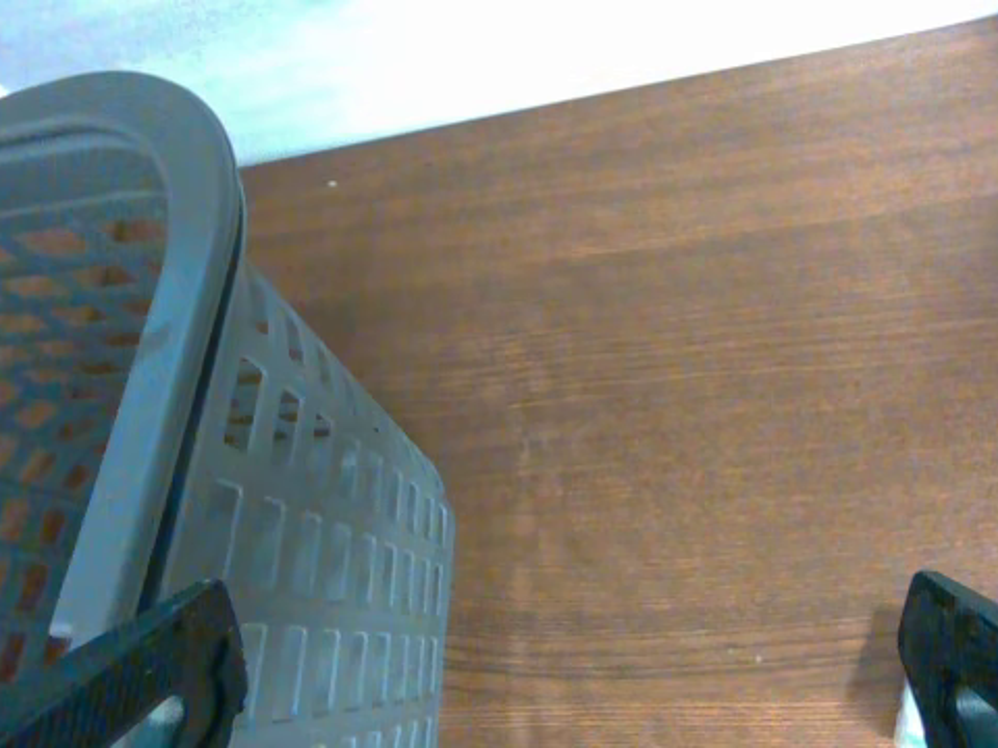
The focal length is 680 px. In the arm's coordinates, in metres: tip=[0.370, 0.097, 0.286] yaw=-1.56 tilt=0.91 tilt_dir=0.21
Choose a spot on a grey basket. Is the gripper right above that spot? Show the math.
Grey basket: at (152, 447)
Where the gripper would land: (706, 664)
Gap right in the picture: about -0.094 m
Gap up in the picture: about 0.036 m
Picture right, in the arm's axes = (cos(yaw), sin(yaw)) = (cos(-1.56), sin(-1.56)) = (0.011, -1.000)
Picture up, in the arm's axes = (-sin(yaw), cos(yaw)) = (1.000, 0.011)
Move = gap right * picture right + gap up * picture up = -0.094 * (0.011, -1.000) + 0.036 * (1.000, 0.011) = (0.035, 0.094) m
New position = tip + move = (0.370, 0.097) + (0.035, 0.094) = (0.405, 0.191) m
Distance to move = sqrt(0.035^2 + 0.094^2) = 0.100 m
Lined up (within 0.02 m)? 0.100 >= 0.02, so no
